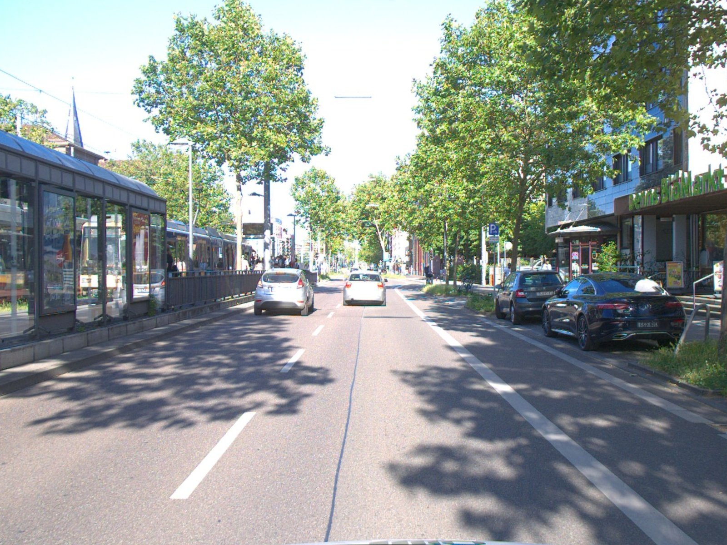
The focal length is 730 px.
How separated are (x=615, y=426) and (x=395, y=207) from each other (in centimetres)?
4345

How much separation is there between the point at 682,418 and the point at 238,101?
2371cm

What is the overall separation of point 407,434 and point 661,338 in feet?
28.9

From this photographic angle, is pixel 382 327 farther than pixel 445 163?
No

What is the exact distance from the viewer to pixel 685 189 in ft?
77.6

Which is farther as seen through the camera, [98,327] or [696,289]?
[696,289]

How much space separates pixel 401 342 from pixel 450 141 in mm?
13142

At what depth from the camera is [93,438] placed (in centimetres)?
664

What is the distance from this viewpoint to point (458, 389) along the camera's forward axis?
31.1 feet

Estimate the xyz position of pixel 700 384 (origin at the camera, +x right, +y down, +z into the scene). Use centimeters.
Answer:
(438, 139, 938)

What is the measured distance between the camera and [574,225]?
5310 cm

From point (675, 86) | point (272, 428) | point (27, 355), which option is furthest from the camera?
point (675, 86)

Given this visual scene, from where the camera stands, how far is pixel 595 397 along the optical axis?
9.09 m

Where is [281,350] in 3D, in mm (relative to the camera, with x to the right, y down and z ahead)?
(-1529, 1396, 13822)

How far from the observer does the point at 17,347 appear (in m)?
10.3

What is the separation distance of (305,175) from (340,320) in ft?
187

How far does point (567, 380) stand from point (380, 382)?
8.87 ft

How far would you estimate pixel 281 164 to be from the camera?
36.2 meters

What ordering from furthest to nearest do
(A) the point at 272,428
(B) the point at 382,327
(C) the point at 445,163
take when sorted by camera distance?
(C) the point at 445,163 → (B) the point at 382,327 → (A) the point at 272,428

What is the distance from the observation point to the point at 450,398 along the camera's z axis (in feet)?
29.2

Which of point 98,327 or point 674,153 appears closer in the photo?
point 98,327

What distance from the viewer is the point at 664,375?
34.5 feet

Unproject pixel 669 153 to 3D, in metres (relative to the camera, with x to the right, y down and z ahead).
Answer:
(13.88, -5.15, 32.85)
